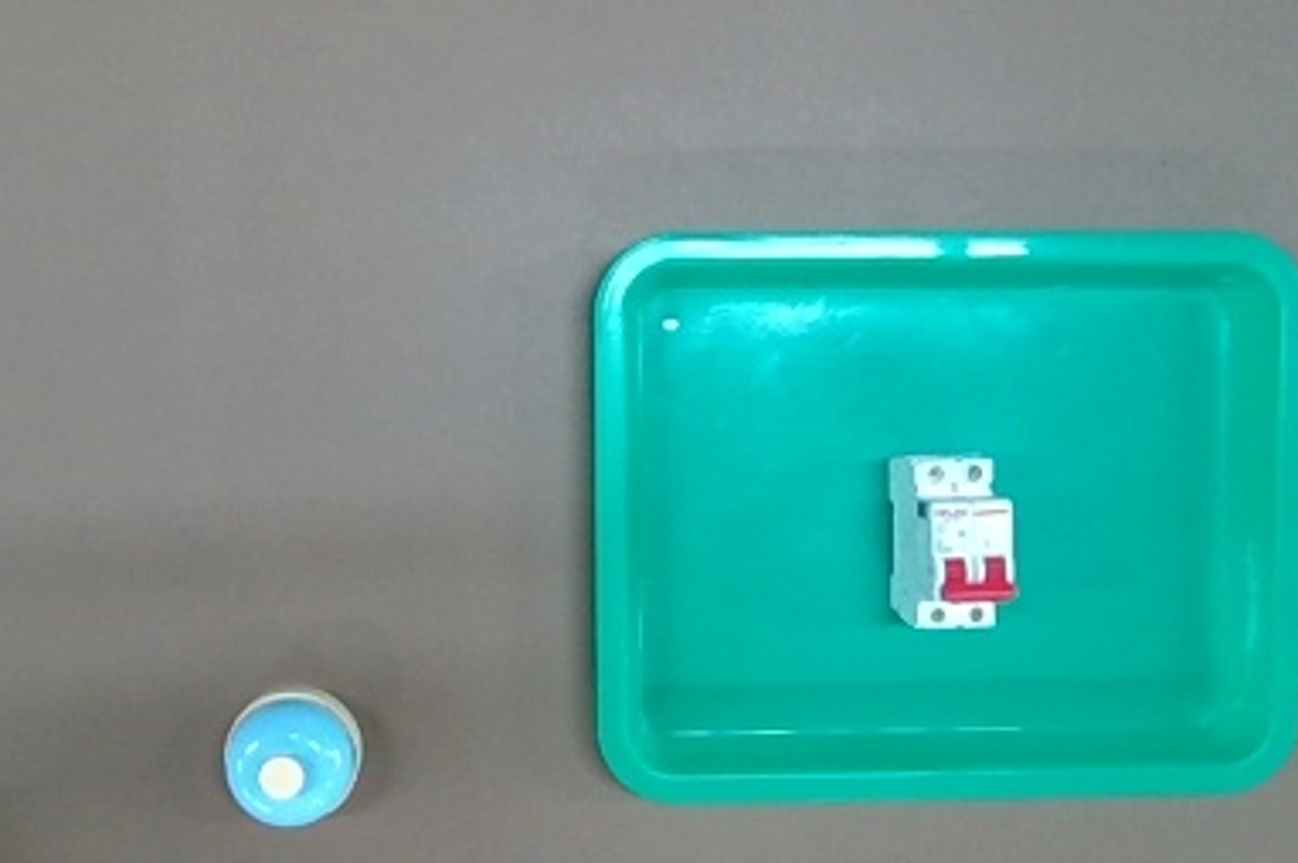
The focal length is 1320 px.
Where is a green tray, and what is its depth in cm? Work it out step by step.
Position in the image: (939, 766)
Edges: (951, 232), (951, 800)
Span in pixels = 800 - 232 = 568 px
Real span: about 26.6 cm
Depth = focal length * real span / span in pixels = 1320 * 26.6 / 568 = 61.8 cm
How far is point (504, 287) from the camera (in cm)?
62.6
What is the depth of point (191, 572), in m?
0.63
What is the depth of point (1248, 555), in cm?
62.7
